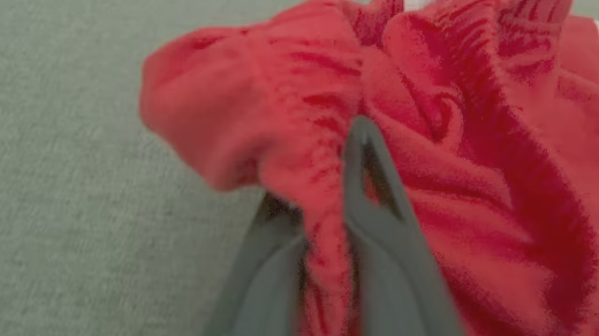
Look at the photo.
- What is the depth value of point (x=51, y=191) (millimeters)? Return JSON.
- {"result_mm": 189}
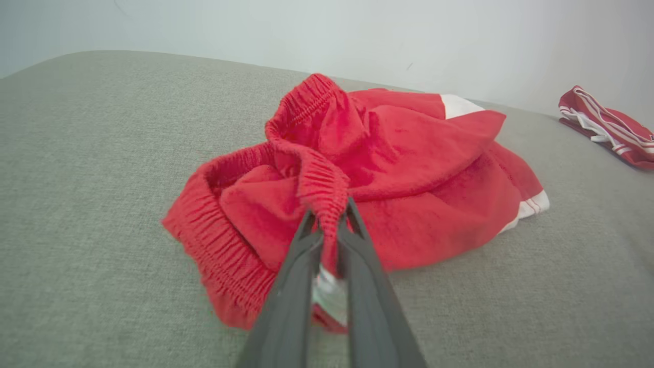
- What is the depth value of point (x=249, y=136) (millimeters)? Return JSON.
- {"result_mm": 216}
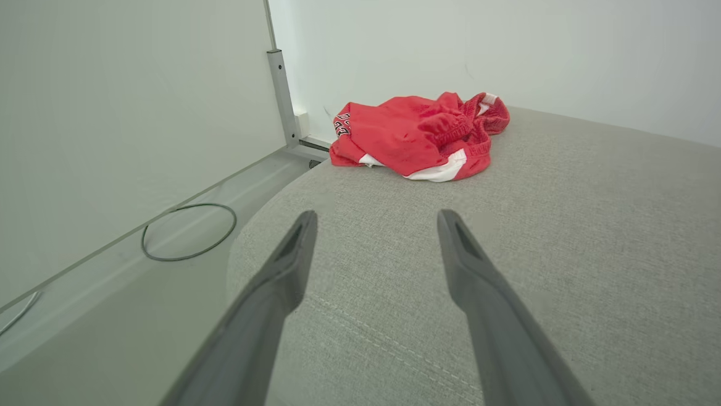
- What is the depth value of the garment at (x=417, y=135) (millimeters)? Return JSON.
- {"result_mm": 307}
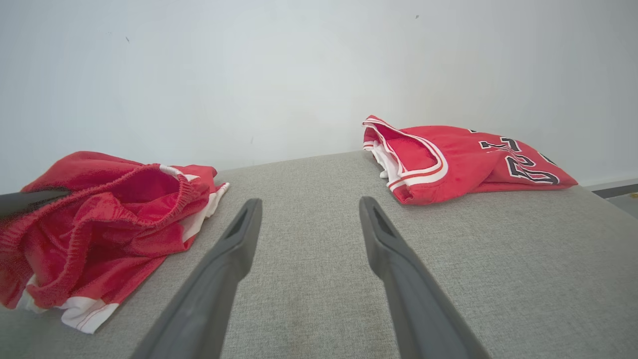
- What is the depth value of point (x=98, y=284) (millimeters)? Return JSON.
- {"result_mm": 196}
